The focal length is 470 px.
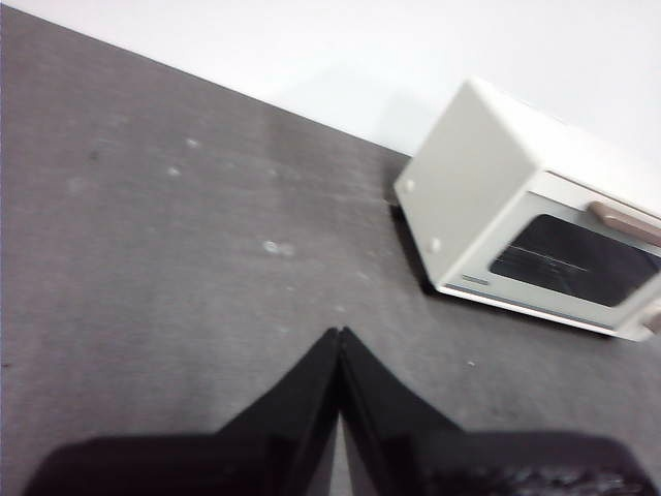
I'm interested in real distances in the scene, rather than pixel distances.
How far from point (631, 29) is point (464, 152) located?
0.469m

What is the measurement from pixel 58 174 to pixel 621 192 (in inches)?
21.08

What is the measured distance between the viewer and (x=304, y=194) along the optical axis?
0.592 meters

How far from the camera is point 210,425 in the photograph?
31.9cm

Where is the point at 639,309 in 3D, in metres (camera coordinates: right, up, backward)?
(0.392, -0.079, -0.613)

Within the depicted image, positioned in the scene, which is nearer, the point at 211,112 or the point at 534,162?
the point at 534,162

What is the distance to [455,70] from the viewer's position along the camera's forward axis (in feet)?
2.479

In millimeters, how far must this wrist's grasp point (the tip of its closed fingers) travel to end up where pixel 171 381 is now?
245

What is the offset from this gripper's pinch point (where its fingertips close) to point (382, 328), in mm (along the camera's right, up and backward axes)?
(44, -50, -350)

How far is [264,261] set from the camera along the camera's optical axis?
0.465 metres

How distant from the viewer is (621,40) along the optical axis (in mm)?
767

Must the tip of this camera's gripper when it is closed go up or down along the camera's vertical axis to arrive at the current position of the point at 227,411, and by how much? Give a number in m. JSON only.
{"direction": "down", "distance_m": 0.085}

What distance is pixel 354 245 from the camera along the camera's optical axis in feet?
1.830

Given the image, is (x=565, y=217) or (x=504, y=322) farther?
(x=504, y=322)

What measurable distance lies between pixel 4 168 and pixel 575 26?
788mm

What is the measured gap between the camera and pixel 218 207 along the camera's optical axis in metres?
0.494

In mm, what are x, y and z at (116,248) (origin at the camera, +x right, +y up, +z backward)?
(-185, 0, -393)

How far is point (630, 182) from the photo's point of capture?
518mm

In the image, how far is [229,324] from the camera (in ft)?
1.271

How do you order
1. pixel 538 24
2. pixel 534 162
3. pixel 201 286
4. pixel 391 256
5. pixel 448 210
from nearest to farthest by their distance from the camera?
pixel 201 286 → pixel 534 162 → pixel 448 210 → pixel 391 256 → pixel 538 24

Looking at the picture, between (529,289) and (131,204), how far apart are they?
0.440 meters

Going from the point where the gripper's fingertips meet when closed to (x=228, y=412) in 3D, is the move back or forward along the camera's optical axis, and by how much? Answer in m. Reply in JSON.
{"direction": "forward", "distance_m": 0.208}

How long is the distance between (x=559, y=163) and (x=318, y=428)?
417 millimetres

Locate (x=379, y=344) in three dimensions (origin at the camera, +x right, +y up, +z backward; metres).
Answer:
(0.040, -0.093, -0.454)

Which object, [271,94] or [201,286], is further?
[271,94]

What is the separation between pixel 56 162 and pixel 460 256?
15.85 inches

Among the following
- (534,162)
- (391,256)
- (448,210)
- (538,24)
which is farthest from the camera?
(538,24)
